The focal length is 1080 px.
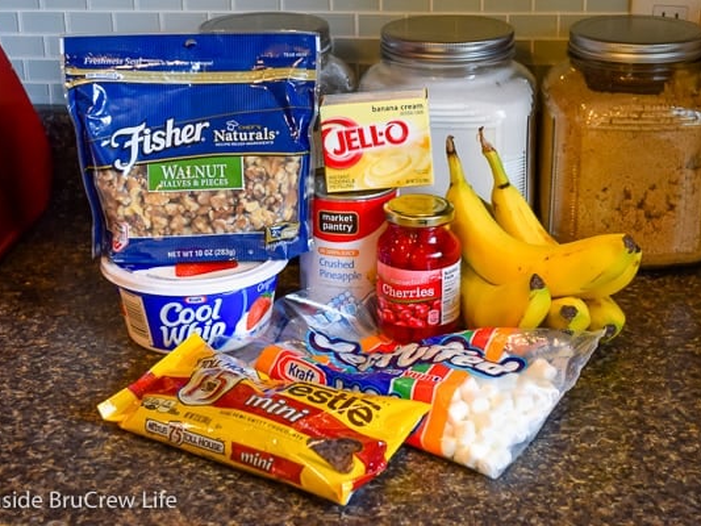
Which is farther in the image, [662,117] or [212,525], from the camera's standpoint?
[662,117]

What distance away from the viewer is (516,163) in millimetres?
1208

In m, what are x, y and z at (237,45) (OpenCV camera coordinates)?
(-0.11, -0.21, 1.05)

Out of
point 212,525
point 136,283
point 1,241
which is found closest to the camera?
point 212,525

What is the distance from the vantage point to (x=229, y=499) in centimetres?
87

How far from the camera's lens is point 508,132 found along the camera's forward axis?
3.88ft

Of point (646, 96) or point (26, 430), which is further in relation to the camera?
point (646, 96)

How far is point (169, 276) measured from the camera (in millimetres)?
1063

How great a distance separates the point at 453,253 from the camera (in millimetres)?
1060

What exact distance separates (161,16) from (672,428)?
814 mm

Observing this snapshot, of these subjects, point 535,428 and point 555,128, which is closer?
point 535,428

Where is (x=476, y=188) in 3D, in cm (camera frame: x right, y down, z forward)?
(14, -8, 120)

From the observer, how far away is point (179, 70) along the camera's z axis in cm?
105

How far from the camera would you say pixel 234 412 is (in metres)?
0.92

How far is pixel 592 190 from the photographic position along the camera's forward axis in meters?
1.20

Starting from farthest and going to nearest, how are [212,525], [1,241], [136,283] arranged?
[1,241] → [136,283] → [212,525]

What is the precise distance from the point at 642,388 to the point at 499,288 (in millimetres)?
170

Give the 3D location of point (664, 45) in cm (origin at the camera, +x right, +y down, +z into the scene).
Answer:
(33, -23, 112)

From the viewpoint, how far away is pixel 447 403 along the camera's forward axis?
93cm

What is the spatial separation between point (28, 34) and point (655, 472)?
976mm

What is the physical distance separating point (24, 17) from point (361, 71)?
0.45 m

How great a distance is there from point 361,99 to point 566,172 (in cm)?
27

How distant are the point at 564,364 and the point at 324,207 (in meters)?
0.29
